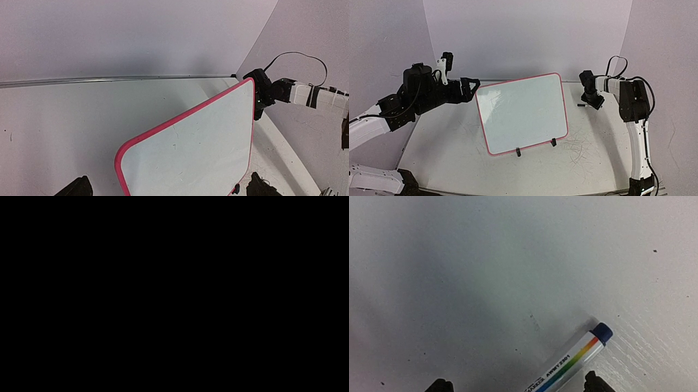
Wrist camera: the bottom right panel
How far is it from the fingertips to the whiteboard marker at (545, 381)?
Approximately 1.3 cm.
